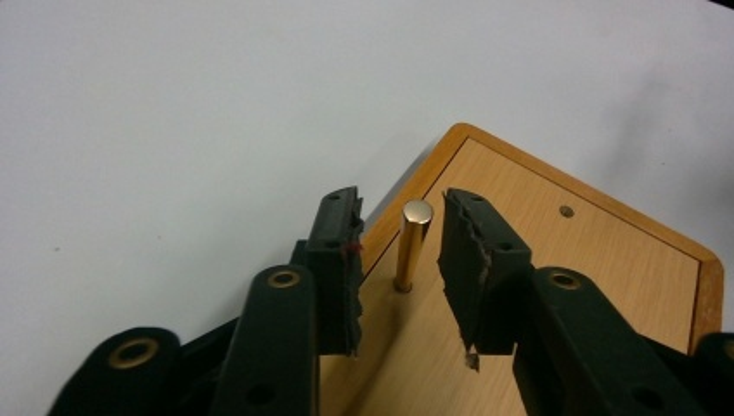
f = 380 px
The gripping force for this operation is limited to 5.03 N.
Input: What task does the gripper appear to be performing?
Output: The gripper appears to be positioning its open jaws around an upright metallic peg in order to grasp it.
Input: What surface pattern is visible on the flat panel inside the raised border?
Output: The panel shows a fine, light-brown wood grain.
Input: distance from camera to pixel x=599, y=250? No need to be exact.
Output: ~14 cm.
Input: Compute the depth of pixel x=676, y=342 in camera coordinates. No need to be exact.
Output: ~13 cm.
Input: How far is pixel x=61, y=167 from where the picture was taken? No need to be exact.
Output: ~16 cm.
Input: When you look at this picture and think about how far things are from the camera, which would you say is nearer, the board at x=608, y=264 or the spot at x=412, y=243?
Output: The spot at x=412, y=243.
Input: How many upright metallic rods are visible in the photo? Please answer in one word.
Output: One
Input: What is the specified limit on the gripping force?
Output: 5.03 N
